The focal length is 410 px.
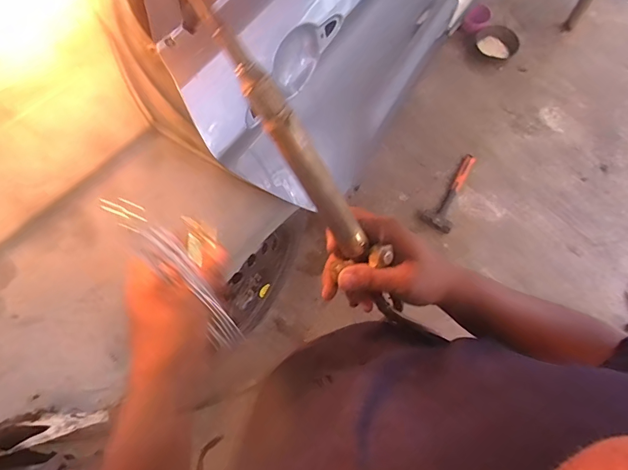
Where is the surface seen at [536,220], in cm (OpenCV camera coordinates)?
(87.8, -6.0, 163.2)

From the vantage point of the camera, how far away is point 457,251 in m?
1.62

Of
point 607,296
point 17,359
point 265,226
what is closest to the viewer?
point 17,359

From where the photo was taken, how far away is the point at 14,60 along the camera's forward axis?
1.624 feet

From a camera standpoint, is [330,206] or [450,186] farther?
[450,186]

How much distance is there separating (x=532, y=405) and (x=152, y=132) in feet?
1.86

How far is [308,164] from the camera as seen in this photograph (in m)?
0.36

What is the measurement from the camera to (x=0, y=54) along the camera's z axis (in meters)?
0.49

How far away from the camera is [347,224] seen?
0.40 metres

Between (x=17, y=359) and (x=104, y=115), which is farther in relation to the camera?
(x=17, y=359)

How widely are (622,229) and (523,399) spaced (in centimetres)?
165.6

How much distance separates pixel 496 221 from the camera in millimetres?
1652

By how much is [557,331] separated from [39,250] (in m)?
0.64

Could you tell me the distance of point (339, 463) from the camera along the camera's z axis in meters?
0.26

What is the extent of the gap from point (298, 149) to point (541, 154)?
1695mm

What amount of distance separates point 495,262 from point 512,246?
0.10 m

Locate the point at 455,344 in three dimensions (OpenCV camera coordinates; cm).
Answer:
(14.0, 10.8, 41.0)

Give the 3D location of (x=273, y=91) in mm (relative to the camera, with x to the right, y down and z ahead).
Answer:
(-32, -114, 328)

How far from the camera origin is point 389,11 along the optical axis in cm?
150.1

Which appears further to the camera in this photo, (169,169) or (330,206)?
(169,169)

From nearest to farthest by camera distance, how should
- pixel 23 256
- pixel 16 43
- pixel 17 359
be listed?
pixel 16 43 → pixel 23 256 → pixel 17 359

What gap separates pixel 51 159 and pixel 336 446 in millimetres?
493

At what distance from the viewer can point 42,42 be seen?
0.51m
